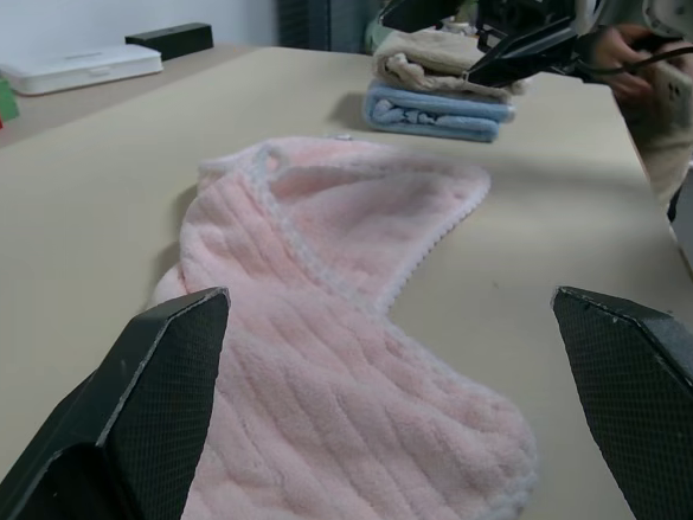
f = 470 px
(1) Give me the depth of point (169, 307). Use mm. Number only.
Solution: 82
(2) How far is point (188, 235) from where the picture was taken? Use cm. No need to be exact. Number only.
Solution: 27
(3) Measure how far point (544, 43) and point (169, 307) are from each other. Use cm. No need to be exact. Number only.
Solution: 26
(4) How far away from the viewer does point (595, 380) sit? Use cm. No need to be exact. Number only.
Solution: 8
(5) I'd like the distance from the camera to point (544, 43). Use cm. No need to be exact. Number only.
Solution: 26
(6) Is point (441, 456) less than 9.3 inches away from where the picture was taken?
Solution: Yes
